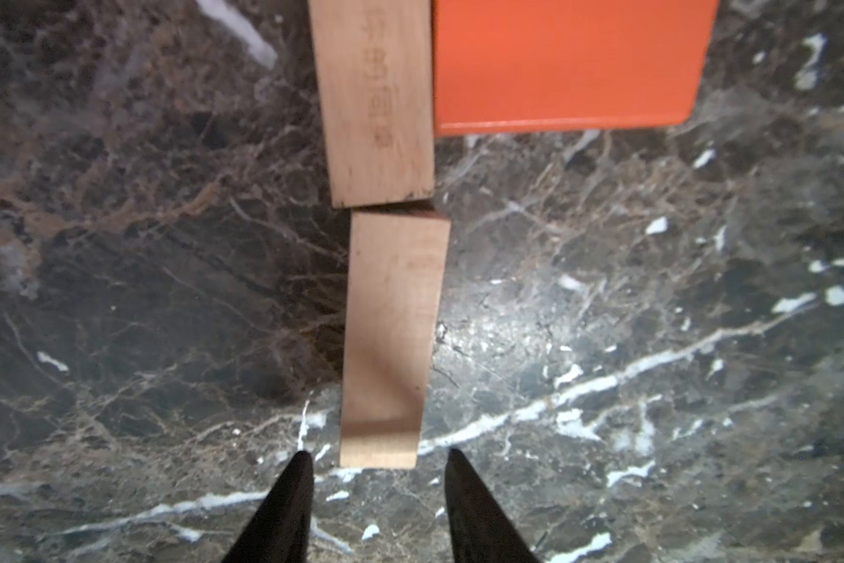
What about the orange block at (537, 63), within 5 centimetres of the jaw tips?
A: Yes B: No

B

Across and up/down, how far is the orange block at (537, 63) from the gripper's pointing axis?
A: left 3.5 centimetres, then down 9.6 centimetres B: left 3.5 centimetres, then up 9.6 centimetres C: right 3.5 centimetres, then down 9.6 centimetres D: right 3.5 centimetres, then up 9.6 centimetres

D

